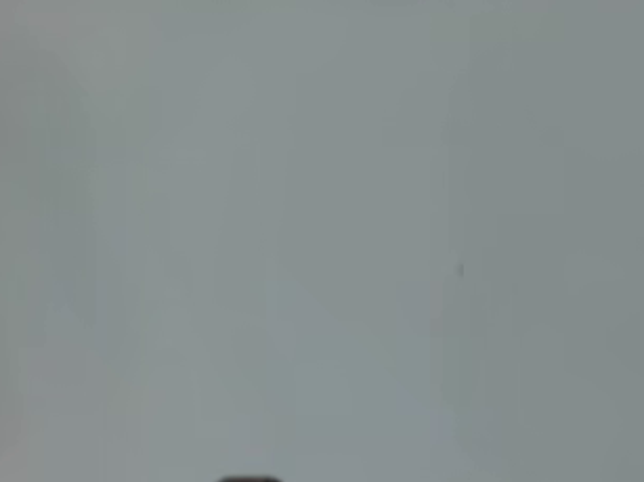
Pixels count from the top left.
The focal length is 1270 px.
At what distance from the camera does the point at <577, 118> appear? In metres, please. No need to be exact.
0.26 meters
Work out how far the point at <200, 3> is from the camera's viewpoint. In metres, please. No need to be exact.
0.27 meters
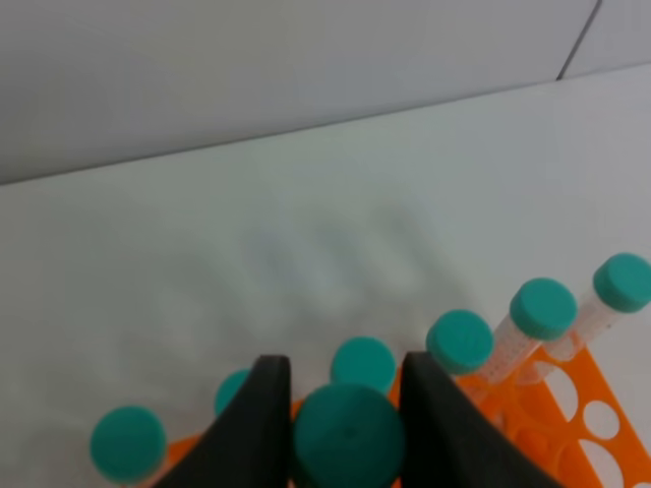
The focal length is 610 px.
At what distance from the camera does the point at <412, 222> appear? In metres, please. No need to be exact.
0.35 meters
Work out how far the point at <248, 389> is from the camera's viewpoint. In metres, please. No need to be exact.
0.10 meters
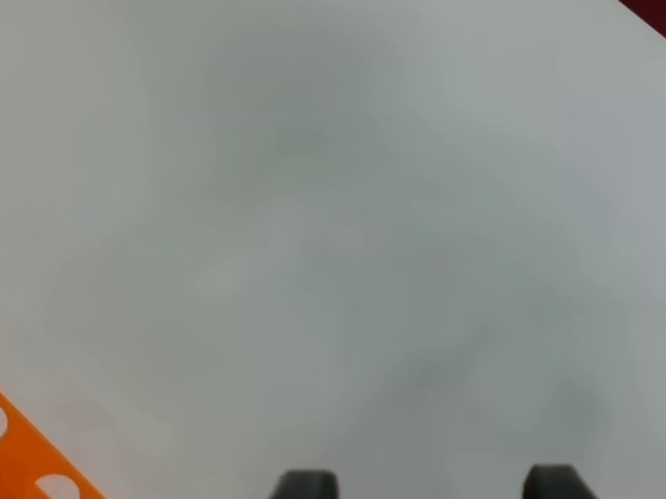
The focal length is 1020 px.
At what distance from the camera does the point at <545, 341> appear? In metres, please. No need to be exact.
0.48 meters
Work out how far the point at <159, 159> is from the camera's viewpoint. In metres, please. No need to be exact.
0.49 meters
